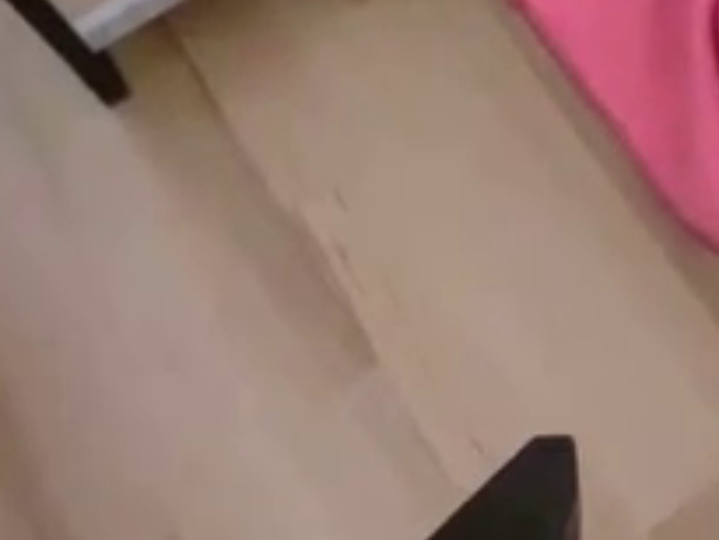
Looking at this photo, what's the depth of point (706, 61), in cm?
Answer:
41.5 centimetres.
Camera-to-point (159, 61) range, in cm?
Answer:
49.6 centimetres.
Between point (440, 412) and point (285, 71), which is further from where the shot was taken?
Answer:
Point (285, 71).
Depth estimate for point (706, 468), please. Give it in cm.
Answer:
38.7 centimetres.
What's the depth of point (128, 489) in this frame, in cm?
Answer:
43.4 centimetres.
